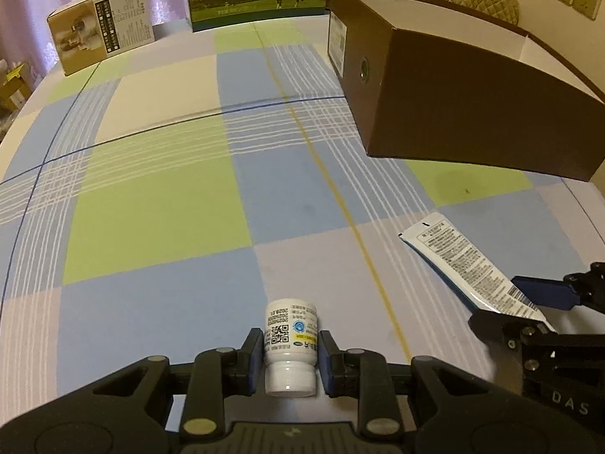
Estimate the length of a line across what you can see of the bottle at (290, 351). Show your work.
Actual span ≈ 4.8 cm
Edges: (290, 397), (291, 299)
Apparent span = √((291 - 290)² + (397 - 299)²) = 98 px
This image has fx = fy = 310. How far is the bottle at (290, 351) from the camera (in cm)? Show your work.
Depth = focal length × actual span / apparent span = 310 × 4.8 / 98 = 15.2 cm
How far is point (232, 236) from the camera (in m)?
0.21
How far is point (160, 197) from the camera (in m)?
0.23
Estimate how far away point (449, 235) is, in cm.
21.3
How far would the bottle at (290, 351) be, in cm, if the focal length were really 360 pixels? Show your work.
Depth = focal length × actual span / apparent span = 360 × 4.8 / 98 = 17.6 cm
